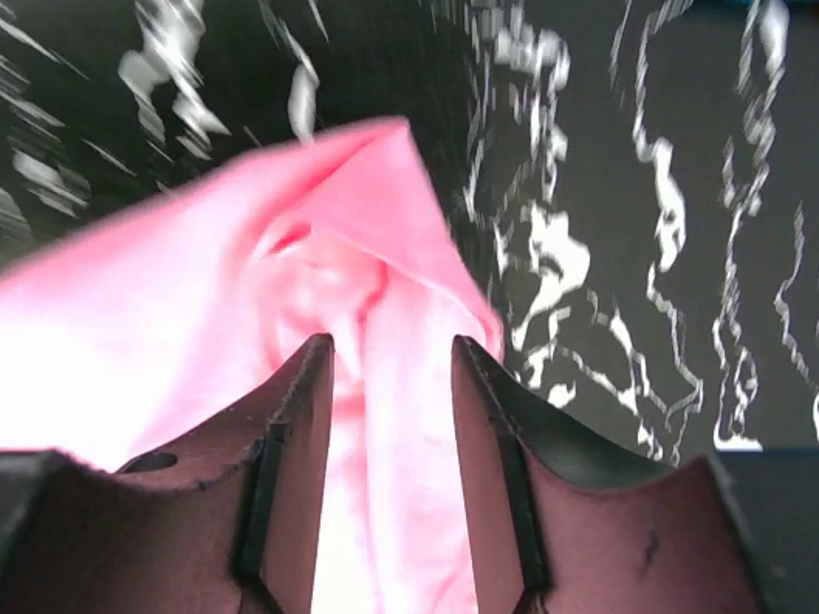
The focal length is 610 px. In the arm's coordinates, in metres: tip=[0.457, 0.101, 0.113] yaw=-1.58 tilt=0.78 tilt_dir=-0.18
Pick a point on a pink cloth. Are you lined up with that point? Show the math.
Pink cloth: pixel (138, 327)
Where the gripper would land if it went straight down: (360, 305)
Gap right in the picture: about -0.078 m
Gap up in the picture: about -0.006 m
Picture right, in the arm's axes = (cos(yaw), sin(yaw)) = (cos(-1.58), sin(-1.58)) = (-0.009, -1.000)
Picture up, in the arm's axes = (-sin(yaw), cos(yaw)) = (1.000, -0.009)
Move = gap right * picture right + gap up * picture up = -0.078 * (-0.009, -1.000) + (-0.006) * (1.000, -0.009) = (-0.005, 0.078) m
Goal = tip + move = (0.457, 0.101) + (-0.005, 0.078) = (0.452, 0.179) m
Length of the move = sqrt((-0.005)^2 + 0.078^2) = 0.078 m
Lined up (within 0.02 m)? 0.078 >= 0.02, so no
